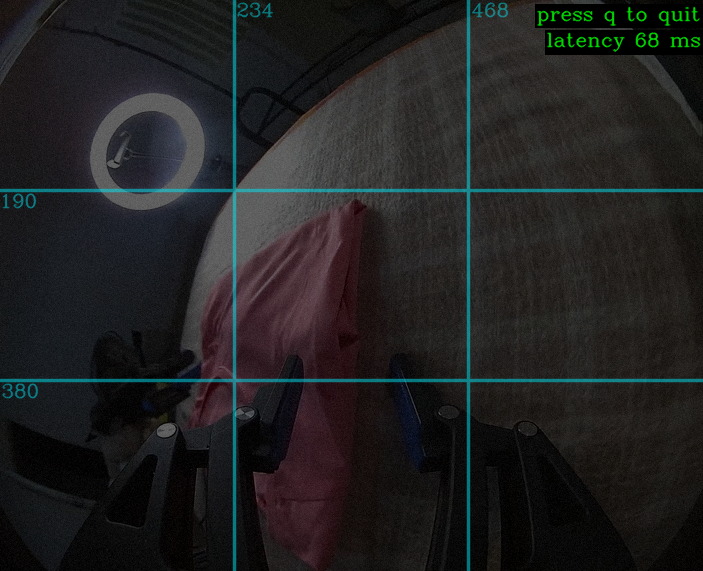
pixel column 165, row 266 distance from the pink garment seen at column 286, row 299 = 268.6 centimetres.
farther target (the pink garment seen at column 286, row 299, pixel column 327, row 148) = Pixel column 327, row 148.
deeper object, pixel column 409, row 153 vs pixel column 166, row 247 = Pixel column 166, row 247.
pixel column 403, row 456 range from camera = 9.8 centimetres.
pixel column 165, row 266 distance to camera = 220.6 centimetres.
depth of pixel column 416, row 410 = 8.2 centimetres.
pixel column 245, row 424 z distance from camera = 7.2 centimetres.
